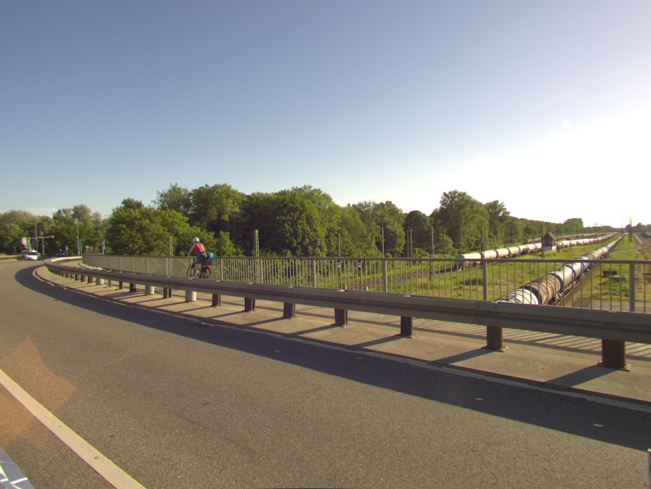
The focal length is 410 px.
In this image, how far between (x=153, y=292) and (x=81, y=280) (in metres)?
10.1

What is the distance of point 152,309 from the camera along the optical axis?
10348mm

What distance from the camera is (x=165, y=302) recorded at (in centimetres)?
1121

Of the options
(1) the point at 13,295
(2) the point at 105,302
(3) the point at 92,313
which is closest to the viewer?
(3) the point at 92,313

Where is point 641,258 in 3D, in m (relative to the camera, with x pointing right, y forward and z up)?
(5.11, 6.85, -0.22)

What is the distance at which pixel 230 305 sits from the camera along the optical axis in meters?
10.2

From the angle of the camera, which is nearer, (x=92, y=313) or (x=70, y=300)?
(x=92, y=313)

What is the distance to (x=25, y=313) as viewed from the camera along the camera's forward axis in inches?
392

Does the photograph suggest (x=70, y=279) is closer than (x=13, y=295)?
No

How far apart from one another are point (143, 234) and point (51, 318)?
7074cm

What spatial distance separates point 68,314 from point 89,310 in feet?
3.18

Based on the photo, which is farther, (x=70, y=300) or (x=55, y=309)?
(x=70, y=300)

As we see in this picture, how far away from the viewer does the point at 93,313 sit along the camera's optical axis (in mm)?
9749

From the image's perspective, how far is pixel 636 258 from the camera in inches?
271

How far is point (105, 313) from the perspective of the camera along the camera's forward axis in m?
10.1

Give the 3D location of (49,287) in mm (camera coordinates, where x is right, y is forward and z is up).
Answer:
(-12502, 17799, -1896)

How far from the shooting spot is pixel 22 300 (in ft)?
42.4

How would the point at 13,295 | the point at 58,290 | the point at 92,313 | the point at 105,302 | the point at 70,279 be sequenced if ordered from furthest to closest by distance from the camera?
1. the point at 70,279
2. the point at 58,290
3. the point at 13,295
4. the point at 105,302
5. the point at 92,313

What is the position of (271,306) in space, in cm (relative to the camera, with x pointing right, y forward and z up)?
(-132, 959, -142)

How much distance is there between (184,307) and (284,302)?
3.68 metres

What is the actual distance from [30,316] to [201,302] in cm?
403

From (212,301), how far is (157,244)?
2748 inches

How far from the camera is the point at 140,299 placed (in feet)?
39.4
